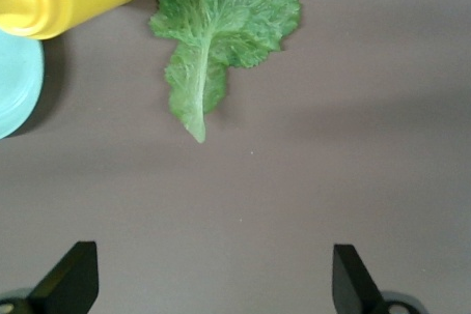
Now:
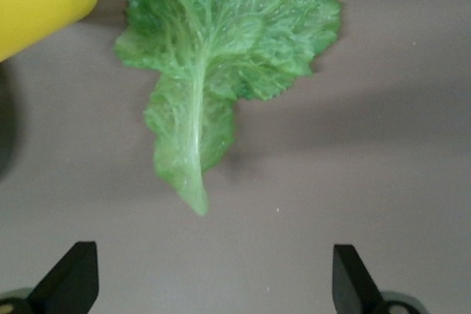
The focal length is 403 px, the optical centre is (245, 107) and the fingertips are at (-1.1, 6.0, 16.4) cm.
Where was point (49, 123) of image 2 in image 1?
[90, 78]
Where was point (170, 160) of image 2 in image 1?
[181, 102]
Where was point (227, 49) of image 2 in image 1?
[226, 27]
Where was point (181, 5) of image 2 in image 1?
out of view
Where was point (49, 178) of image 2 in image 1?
[84, 121]
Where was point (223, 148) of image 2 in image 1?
[217, 100]
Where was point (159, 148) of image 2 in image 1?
[173, 95]
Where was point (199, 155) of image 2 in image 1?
[202, 99]
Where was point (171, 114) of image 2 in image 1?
[184, 71]
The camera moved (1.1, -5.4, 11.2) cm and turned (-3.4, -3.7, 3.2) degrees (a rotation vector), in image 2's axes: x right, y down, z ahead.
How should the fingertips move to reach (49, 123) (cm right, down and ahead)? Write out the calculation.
In image 1: (90, 78)
Lens distortion: small
Corrected for the turn = (90, 78) rotated by (3.4, 3.7, -3.2) degrees = (116, 63)
Disparity in x = 116 - 49 = 67 px
Pixels from centre = 116 - 245 = -129 px
Depth = (focal length * move right - pixels from centre * move ahead) / disparity = (403 * 1.1 - (-129) * 11.2) / 67 = (443.3 - (-1444.8)) / 67 = 1888.1 / 67 = 28.2 cm
Right of the camera: about -13.8 cm
Down from the camera: about 1.2 cm
From the fingertips = (right, down, depth) - fingertips = (-13.8, 1.2, 28.2) - (-1.1, 6.0, 16.4) = (-12.7, -4.8, 11.8) cm
Between the fingers? no
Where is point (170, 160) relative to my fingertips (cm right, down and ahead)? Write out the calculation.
In image 1: (181, 102)
Lens distortion: small
Corrected for the turn = (181, 102) rotated by (3.4, 3.7, -3.2) degrees = (206, 81)
Disparity in y = 81 - 160 = -79 px
Pixels from centre = 81 - 107 = -26 px
Depth = (focal length * move down - pixels from centre * move ahead) / disparity = (403 * (-5.4) - (-26) * 11.2) / (-79) = (-2176.2 - (-291.2)) / (-79) = -1885 / (-79) = 23.9 cm
Right of the camera = (x - centre x) * depth / focal length = (170 - 245) * 23.9 / 403 = -4.4 cm
Down from the camera = (y - centre y) * depth / focal length = (160 - 107) * 23.9 / 403 = 3.1 cm
From the fingertips = (right, down, depth) - fingertips = (-4.4, 3.1, 23.9) - (-1.1, 6.0, 16.4) = (-3.3, -2.9, 7.5) cm
Between the fingers? no
